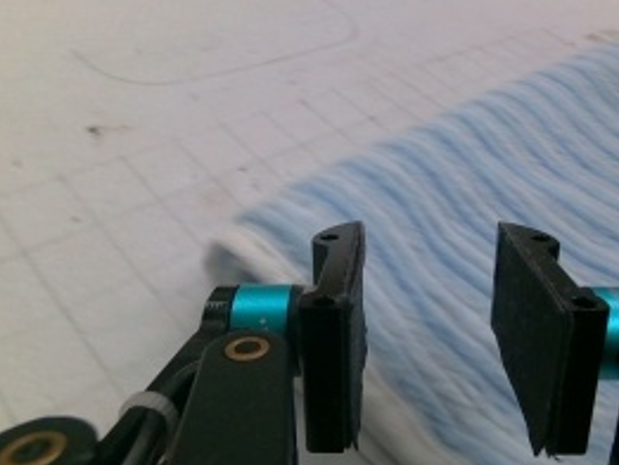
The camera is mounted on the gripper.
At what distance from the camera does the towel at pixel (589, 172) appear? roughly 215 mm
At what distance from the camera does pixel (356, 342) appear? roughly 81 mm
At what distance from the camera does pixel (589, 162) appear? roughly 219 mm
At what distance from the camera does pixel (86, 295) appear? roughly 144 mm
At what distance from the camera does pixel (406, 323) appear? roughly 139 mm
